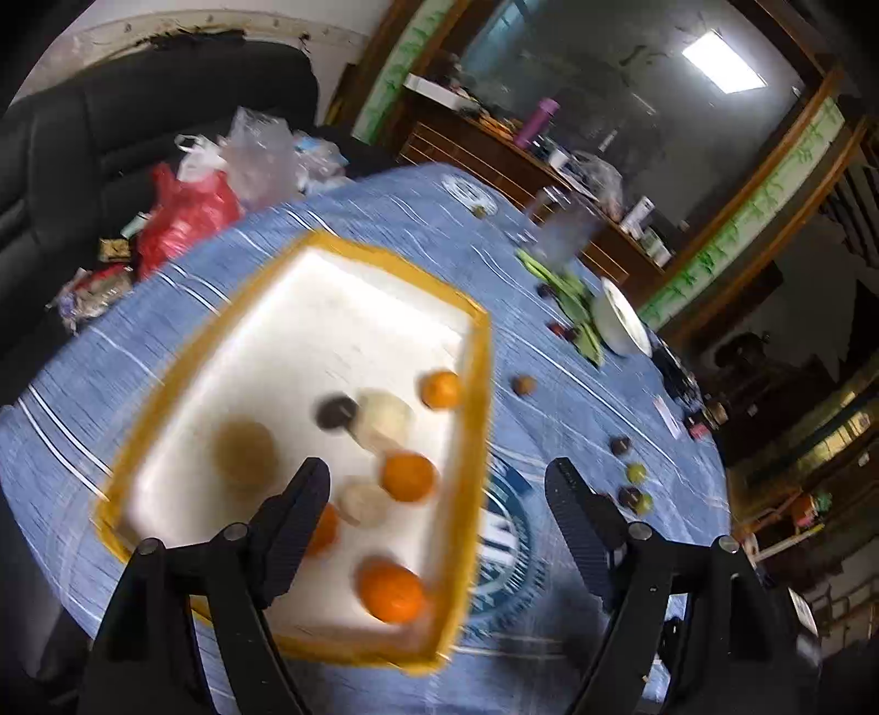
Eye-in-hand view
the dark round fruit at (337, 411) width (real) (cm): 2.8
depth reading for the dark round fruit at (337, 411) (cm): 20.7
viewer distance to the white bowl at (621, 329) (cm): 46.3
